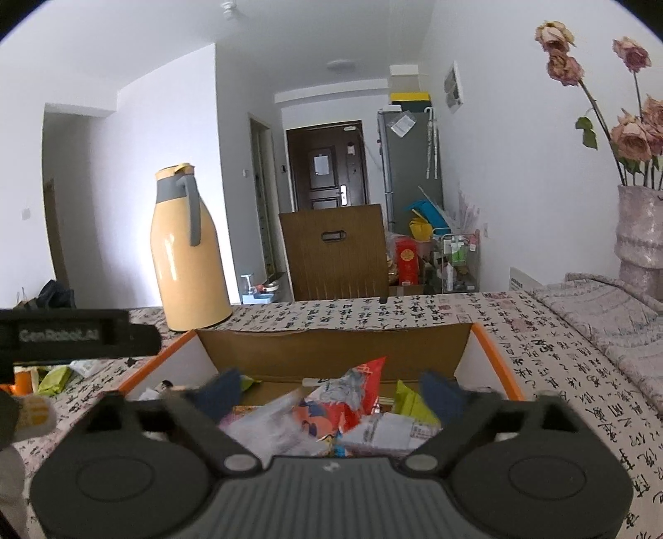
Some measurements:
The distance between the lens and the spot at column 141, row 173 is 250.7 centimeters.
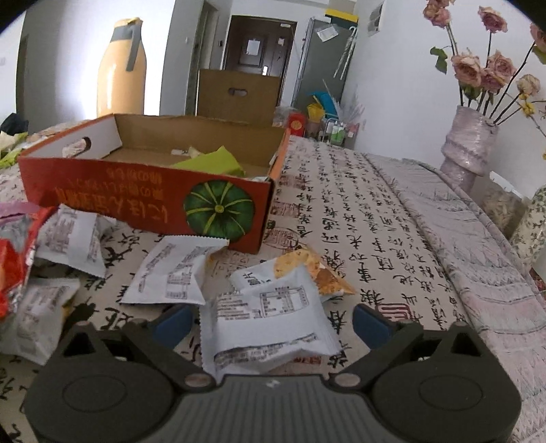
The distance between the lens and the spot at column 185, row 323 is 11.6 centimeters.
